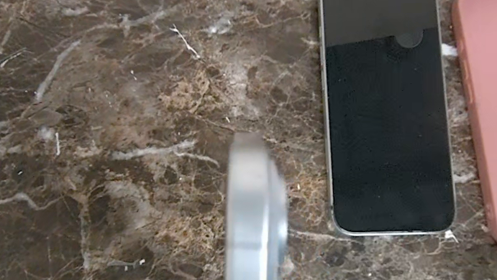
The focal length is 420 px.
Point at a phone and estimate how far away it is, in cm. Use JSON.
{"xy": [381, 36], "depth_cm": 24.8}
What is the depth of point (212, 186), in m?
0.239
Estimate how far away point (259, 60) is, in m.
0.253
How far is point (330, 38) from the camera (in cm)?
24.7
